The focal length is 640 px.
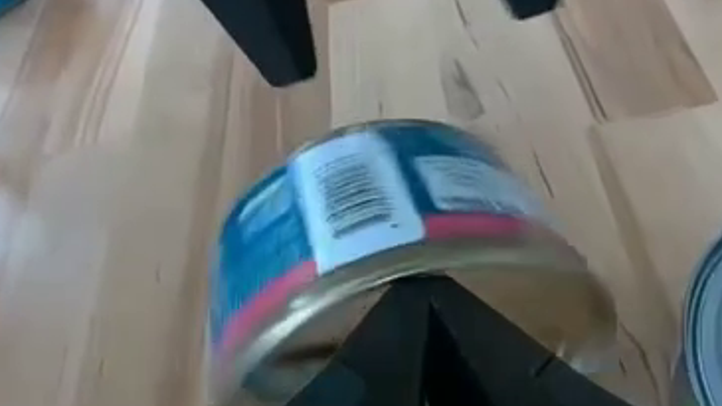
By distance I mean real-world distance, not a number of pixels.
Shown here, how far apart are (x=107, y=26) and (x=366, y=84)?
0.156 m

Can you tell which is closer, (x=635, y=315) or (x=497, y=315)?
(x=497, y=315)

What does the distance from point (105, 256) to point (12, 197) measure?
0.215ft

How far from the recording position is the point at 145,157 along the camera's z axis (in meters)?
0.262

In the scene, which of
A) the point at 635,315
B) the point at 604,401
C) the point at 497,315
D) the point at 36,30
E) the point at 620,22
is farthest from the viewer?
the point at 36,30

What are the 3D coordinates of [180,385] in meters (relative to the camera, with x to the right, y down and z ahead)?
(-0.055, 0.056, 0.198)

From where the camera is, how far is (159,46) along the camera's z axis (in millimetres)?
306

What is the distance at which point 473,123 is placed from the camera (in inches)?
9.01

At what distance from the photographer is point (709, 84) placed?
21.2 cm

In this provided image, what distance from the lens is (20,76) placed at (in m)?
0.322

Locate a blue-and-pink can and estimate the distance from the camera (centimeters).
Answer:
[396, 238], 10.8 centimeters

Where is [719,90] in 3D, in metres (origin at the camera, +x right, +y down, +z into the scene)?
(0.119, -0.038, 0.210)

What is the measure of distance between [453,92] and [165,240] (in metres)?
0.120

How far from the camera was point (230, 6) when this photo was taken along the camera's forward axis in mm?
99

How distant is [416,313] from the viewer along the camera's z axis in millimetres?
87

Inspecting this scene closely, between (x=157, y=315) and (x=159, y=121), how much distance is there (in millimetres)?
94

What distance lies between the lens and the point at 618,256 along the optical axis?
0.186 m

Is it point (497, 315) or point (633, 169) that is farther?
point (633, 169)
